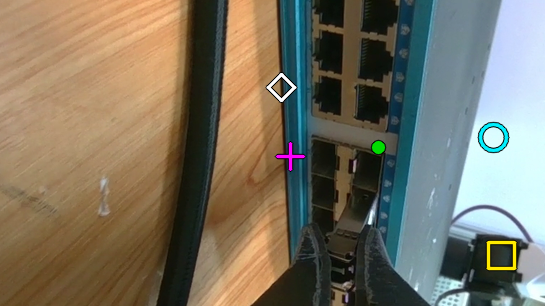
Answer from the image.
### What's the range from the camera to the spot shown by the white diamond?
About 0.150 metres.

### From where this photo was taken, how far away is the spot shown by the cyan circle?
Roughly 0.785 metres.

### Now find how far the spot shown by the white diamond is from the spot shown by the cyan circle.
That's roughly 0.746 metres.

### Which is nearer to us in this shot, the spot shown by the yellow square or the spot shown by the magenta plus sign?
The spot shown by the magenta plus sign, by the look of it.

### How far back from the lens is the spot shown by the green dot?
I'd say 0.146 metres.

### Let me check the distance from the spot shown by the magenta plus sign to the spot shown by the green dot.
Somewhere around 0.031 metres.

